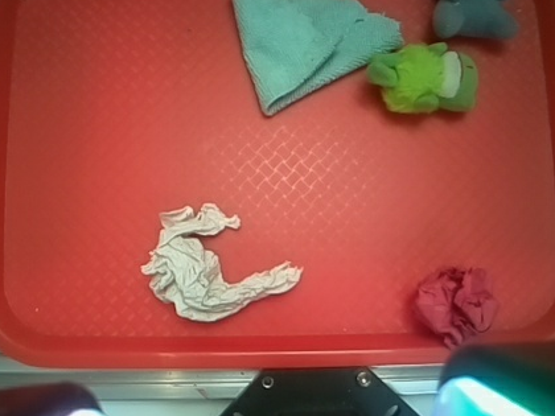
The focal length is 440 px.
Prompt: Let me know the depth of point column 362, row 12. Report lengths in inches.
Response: ~12.2in.

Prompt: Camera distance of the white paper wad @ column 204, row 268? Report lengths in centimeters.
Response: ~27.7cm.

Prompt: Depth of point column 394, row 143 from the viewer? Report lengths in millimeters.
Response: ~302mm.

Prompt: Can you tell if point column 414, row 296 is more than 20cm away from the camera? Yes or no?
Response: Yes.

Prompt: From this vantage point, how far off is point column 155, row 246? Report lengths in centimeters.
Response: ~28.7cm.

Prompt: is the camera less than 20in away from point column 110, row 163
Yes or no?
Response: Yes.

